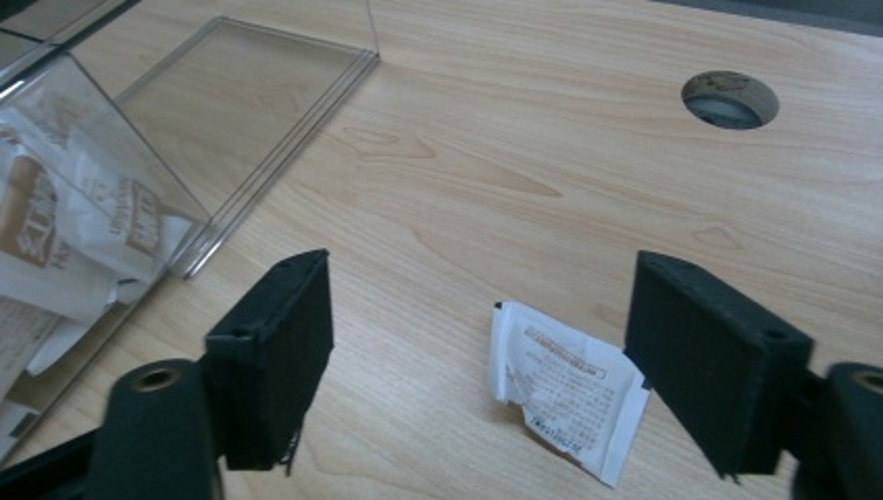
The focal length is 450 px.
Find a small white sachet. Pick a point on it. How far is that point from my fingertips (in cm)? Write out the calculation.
Where the fingertips would meet: at (476, 276), depth ≈ 11.2 cm
Small white sachet: at (571, 390), depth ≈ 17.1 cm
Ahead = object depth - fingertip depth = 17.1 - 11.2 = 5.9 cm
Right of the fingertips ≈ 4.1 cm
Down from the fingertips ≈ 4.7 cm
Total distance = sqrt(ahead^2 + right^2 + down^2) = sqrt(5.9^2 + 4.1^2 + 4.7^2) = 8.6 cm
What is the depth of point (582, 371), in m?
0.176
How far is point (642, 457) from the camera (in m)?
0.162
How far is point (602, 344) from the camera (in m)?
0.183
